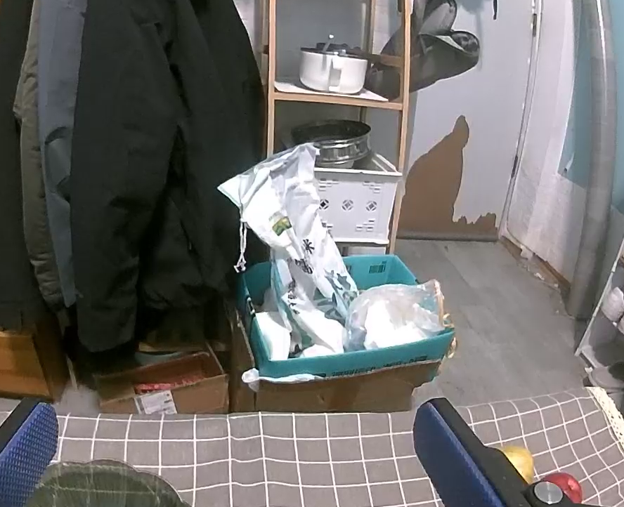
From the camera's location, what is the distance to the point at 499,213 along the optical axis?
6.553 feet

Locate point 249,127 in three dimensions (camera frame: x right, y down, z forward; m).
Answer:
(-0.113, -0.242, 0.797)

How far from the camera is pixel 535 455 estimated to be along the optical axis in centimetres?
49.3

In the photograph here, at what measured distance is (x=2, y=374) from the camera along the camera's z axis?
2.540ft

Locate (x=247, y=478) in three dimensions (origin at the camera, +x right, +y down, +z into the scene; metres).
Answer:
(-0.062, 0.239, 0.411)

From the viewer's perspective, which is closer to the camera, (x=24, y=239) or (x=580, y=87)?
(x=24, y=239)

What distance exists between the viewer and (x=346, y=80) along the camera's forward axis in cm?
85.4

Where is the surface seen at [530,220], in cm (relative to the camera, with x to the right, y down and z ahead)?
(104.5, -16.5, 185.6)

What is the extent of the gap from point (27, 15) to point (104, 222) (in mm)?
373

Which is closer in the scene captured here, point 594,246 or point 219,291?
point 219,291

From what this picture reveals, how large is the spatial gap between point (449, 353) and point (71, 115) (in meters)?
0.754

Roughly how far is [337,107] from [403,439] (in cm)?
87.6

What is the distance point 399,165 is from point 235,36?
0.445m

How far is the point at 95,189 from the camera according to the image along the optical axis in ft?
1.788

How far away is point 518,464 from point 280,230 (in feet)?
1.528

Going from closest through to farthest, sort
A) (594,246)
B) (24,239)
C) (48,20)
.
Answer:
(48,20) → (24,239) → (594,246)

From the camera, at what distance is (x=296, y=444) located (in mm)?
470

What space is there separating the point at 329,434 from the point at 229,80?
0.630 meters

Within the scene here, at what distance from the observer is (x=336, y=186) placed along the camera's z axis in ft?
2.877

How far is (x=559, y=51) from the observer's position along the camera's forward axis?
1507mm

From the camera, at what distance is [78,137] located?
53.2cm

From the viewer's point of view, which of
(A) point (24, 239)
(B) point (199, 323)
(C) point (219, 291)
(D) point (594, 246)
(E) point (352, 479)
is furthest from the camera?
(D) point (594, 246)
